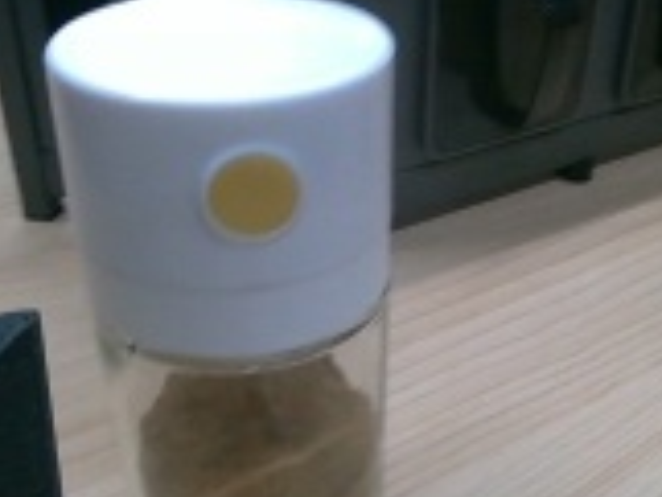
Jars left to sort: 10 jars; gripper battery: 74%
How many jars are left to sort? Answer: There are 10 jars left to sort.
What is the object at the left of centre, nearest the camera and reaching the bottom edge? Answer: A clear jar with a white lid
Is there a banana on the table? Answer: No, there is no banana in view.
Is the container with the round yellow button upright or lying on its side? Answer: Upright
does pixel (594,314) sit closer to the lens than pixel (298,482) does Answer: No.
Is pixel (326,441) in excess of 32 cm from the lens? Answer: No.
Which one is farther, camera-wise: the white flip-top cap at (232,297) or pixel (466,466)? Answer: Pixel (466,466).
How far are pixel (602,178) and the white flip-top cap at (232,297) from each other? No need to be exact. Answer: Approximately 30 cm.
